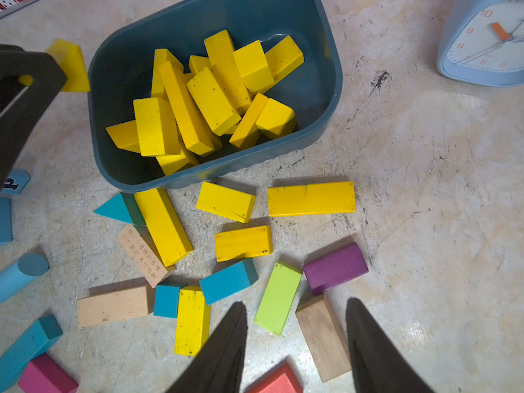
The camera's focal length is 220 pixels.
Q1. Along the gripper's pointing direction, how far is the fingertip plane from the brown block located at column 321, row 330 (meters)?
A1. 0.064 m

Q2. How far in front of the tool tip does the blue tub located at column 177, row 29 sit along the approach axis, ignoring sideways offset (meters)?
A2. 0.223 m

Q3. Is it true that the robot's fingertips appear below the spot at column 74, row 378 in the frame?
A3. no

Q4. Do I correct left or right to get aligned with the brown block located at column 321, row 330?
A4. right

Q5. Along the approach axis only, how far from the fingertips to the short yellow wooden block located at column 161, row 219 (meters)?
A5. 0.148 m

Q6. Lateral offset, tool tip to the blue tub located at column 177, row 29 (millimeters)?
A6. left 128 mm

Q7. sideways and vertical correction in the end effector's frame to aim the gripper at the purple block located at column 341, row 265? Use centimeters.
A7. right 4.5 cm / down 6.8 cm

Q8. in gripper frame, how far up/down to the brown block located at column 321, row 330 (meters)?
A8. down 0.103 m

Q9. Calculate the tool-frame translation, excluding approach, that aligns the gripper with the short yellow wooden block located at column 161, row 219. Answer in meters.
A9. left 0.152 m / down 0.048 m

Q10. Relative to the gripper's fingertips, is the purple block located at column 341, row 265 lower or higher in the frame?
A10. higher

